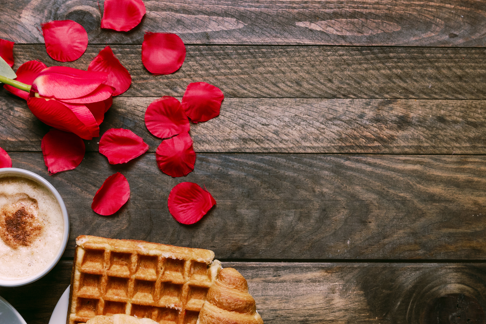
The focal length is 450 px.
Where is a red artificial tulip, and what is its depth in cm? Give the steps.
Pixel: (71, 100)
Endpoints: (30, 90), (109, 107)
Size in the image = sqrt((109 - 30)**2 + (107 - 90)**2) = 81 px
Physical size ~ 6.9 cm
Distance from the camera = focal length * physical size / size in the image = 450 * 6.9 / 81 = 38.3 cm
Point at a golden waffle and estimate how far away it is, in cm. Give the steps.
Pixel: (139, 282)
Endpoints: (73, 279), (209, 286)
Size in the image = sqrt((209 - 73)**2 + (286 - 279)**2) = 136 px
Physical size ~ 11.4 cm
Distance from the camera = focal length * physical size / size in the image = 450 * 11.4 / 136 = 37.7 cm
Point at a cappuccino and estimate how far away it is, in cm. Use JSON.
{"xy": [11, 227], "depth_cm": 35.8}
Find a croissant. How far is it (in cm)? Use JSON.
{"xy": [227, 323], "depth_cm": 35.7}
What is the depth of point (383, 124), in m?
0.424
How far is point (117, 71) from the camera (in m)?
0.408
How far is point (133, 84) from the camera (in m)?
0.414
